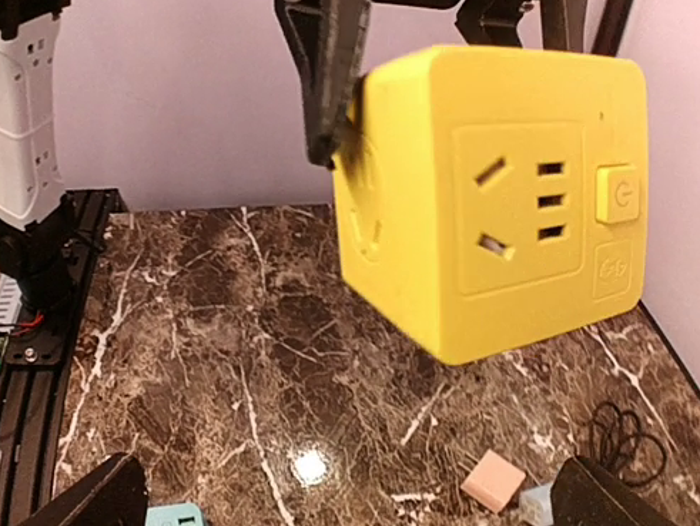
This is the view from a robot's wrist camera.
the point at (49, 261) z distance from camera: 0.44 m
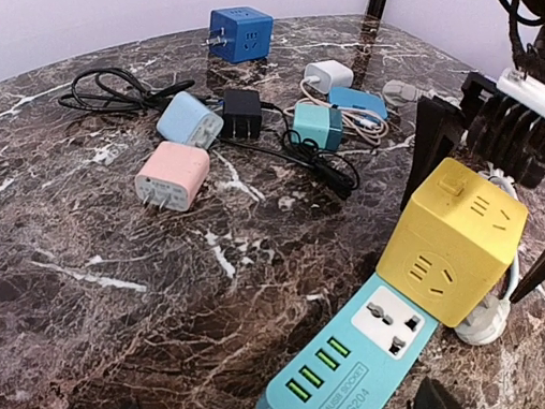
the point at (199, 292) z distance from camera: 0.21 m
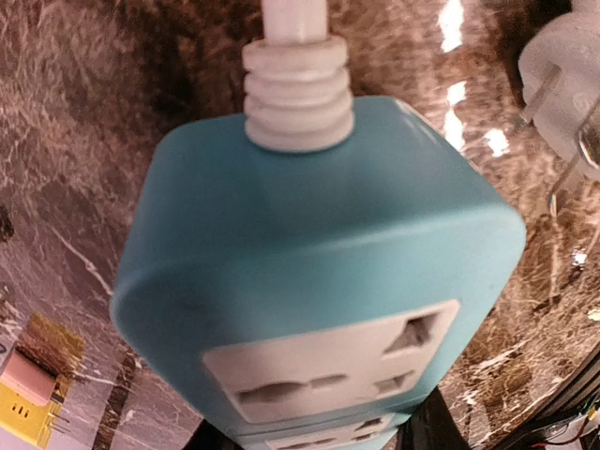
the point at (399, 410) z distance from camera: 0.07 m
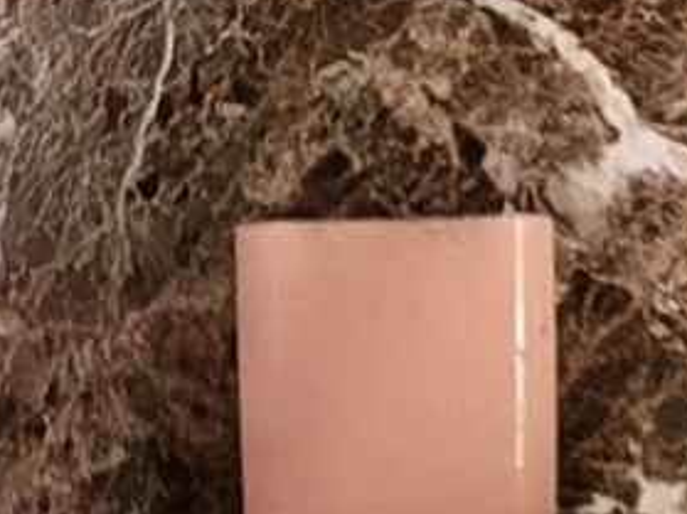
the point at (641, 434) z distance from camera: 0.13 m
